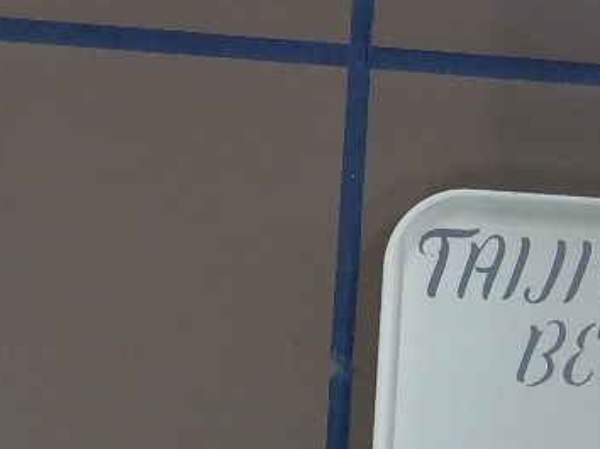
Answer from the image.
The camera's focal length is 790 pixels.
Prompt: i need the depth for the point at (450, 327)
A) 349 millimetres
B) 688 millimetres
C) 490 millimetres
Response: A)

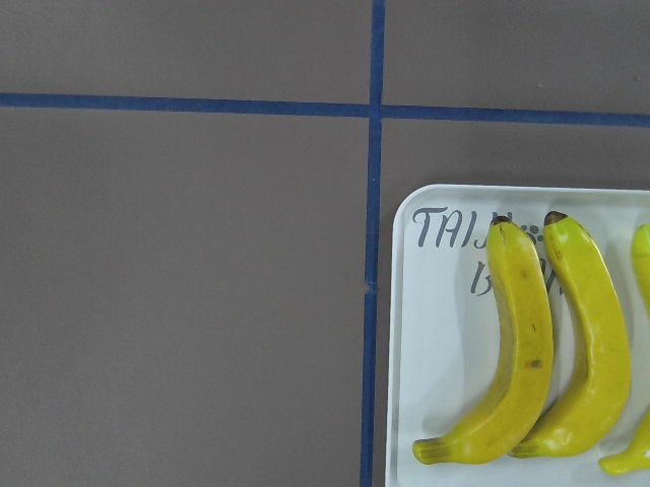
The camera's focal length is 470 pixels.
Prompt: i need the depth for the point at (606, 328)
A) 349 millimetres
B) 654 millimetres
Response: A)

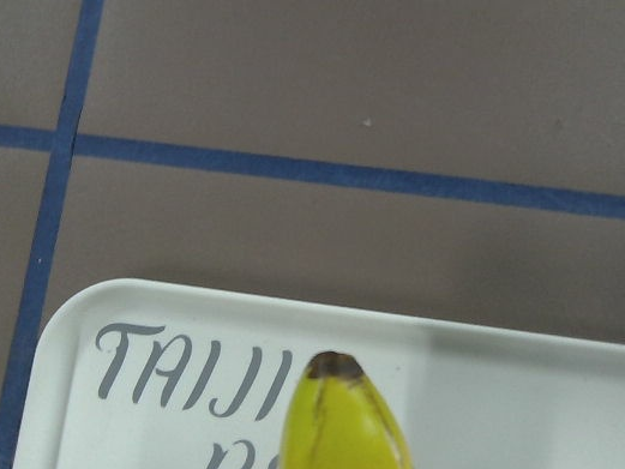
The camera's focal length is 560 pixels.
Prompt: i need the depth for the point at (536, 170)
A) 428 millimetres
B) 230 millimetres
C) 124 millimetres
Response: B)

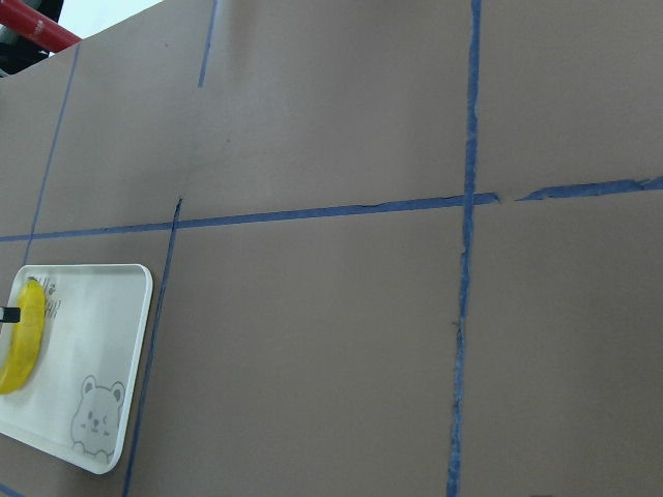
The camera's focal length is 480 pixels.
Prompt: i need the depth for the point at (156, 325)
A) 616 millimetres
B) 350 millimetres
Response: A)

